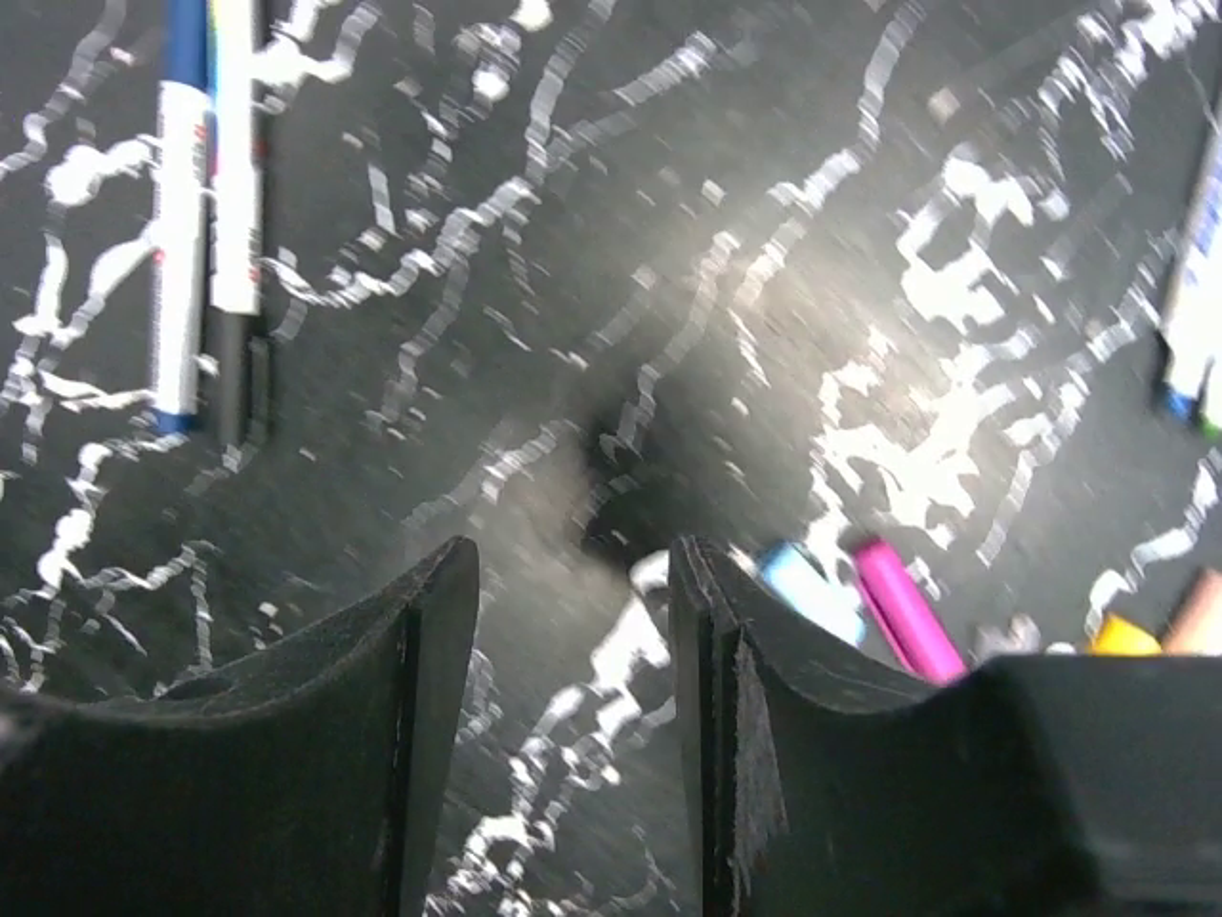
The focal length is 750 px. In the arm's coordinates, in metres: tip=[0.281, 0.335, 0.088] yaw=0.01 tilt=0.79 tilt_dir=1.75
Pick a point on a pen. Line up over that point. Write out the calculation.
Pen: pixel (180, 100)
Where the gripper would land: (618, 499)
Gap right in the image ≈ -0.124 m
Gap up in the image ≈ 0.113 m
Image right, in the arm's axes = (cos(yaw), sin(yaw)) = (cos(0.01), sin(0.01)) = (1.000, 0.010)
Image up, in the arm's axes = (-sin(yaw), cos(yaw)) = (-0.010, 1.000)
Move = gap right × image right + gap up × image up = -0.124 × (1.000, 0.010) + 0.113 × (-0.010, 1.000) = (-0.125, 0.112) m
Target = tip + move = (0.281, 0.335) + (-0.125, 0.112) = (0.156, 0.447) m
Length of the move = √((-0.125)² + 0.112²) = 0.168 m
Lined up before moving (within 0.02 m)? 0.168 ≥ 0.02, so no
